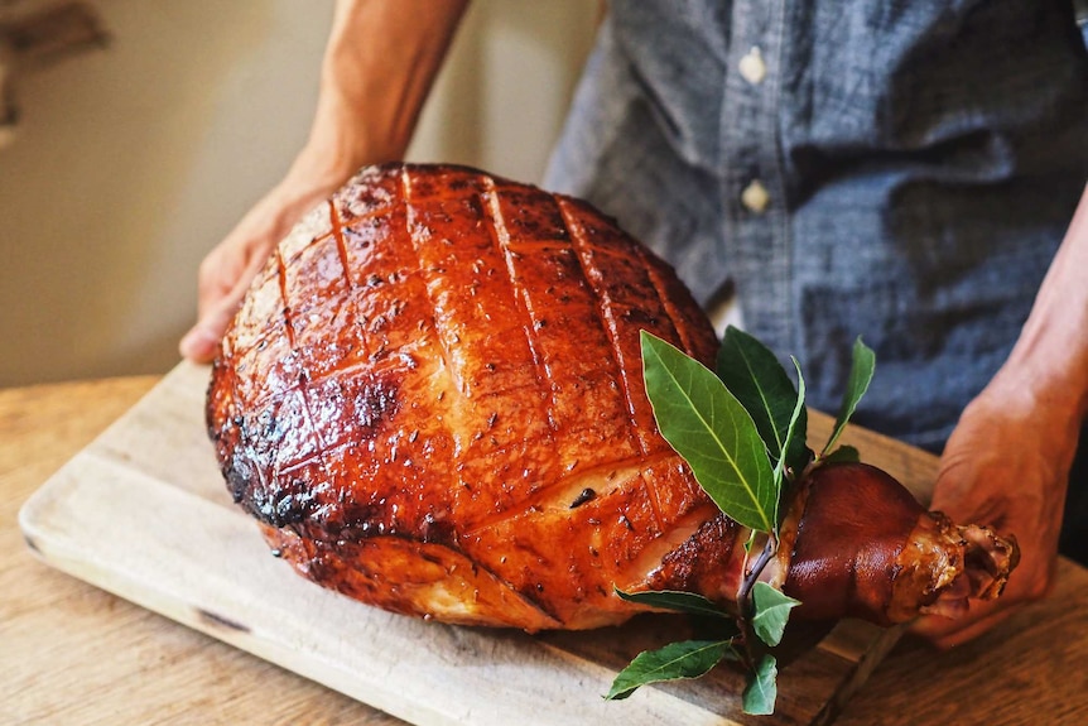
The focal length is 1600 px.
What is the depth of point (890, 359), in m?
1.01
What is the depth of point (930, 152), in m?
0.95
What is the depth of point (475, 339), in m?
0.73
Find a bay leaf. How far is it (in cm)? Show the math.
Position in the image: (709, 434)
Endpoints: (644, 331), (773, 530)
Size in pixels = sqrt((773 - 644)**2 + (530 - 331)**2) = 237 px
Real size ~ 10.1 cm
Distance from the camera = focal length * real size / size in pixels = 1600 * 10.1 / 237 = 68.2 cm
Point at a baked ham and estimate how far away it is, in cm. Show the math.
Position in the image: (516, 424)
Endpoints: (239, 317), (990, 595)
Size in pixels = sqrt((990 - 239)**2 + (595 - 317)**2) = 801 px
Real size ~ 36.6 cm
Distance from the camera = focal length * real size / size in pixels = 1600 * 36.6 / 801 = 73.1 cm
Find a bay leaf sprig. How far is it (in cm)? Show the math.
Position in the image: (742, 482)
Endpoints: (746, 710), (750, 335)
Size in pixels = sqrt((750 - 746)**2 + (710 - 335)**2) = 375 px
Real size ~ 16.1 cm
Distance from the camera = focal length * real size / size in pixels = 1600 * 16.1 / 375 = 68.7 cm
